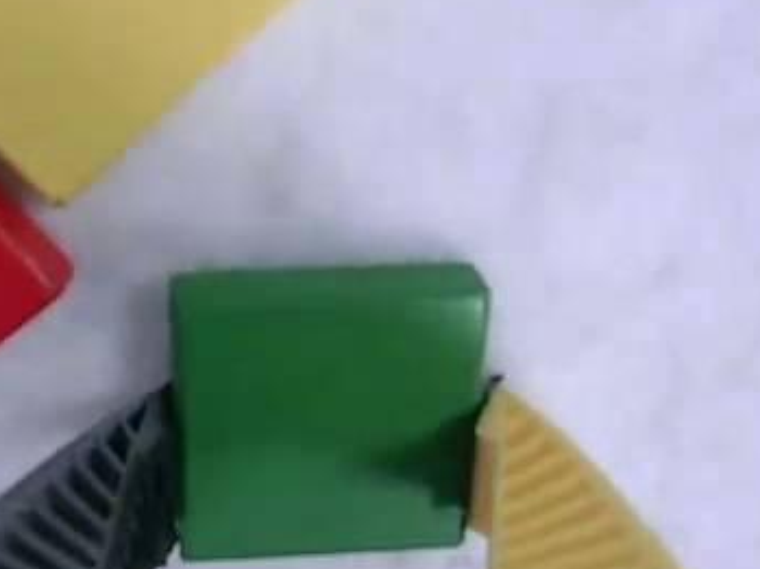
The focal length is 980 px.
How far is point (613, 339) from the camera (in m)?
0.12
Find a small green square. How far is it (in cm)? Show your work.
Location: (325, 382)
Opposite edges: (178, 415), (477, 406)
Span in the image = sqrt((477 - 178)^2 + (415 - 406)^2) = 299 px
Physical span ≈ 3.4 cm
Depth = focal length * physical span / span in the image = 980 * 3.4 / 299 = 11.1 cm
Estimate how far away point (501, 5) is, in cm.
10.8
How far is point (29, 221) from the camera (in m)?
0.11
